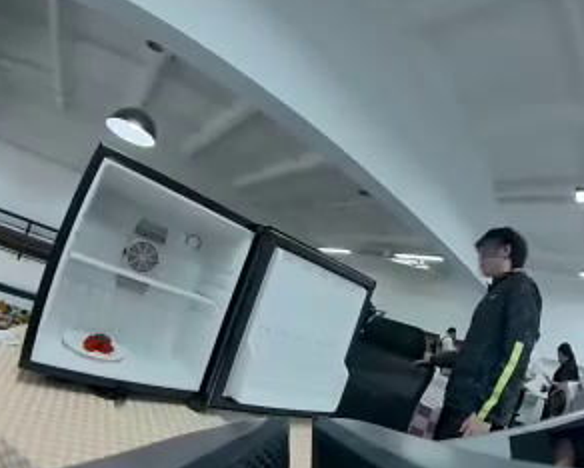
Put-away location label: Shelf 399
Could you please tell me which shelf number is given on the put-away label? The label gives shelf 399.
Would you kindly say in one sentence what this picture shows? The picture shows an open mini fridge holding a plate with red items, with a person in a dark jacket standing nearby in an indoor room.
What distance separates the fridge seen at (149, 283) from the plate seen at (75, 343)? I need it in m. It's about 0.23 m.
Give the depth of the fridge seen at (149, 283) relative to the camera. I need it in m. Somewhere near 0.67 m.
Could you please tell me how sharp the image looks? The image looks rather soft, with little fine detail.
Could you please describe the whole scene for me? A small black fridge with a white interior stands open on a light, textured surface, with a white plate of something red inside it. To the right, a person in a dark jacket with a bright yellow-green stripe on the sleeve is standing, and other people can be seen further back. The room has a pale ceiling with several lights, and dark gripper parts show along the bottom edge.
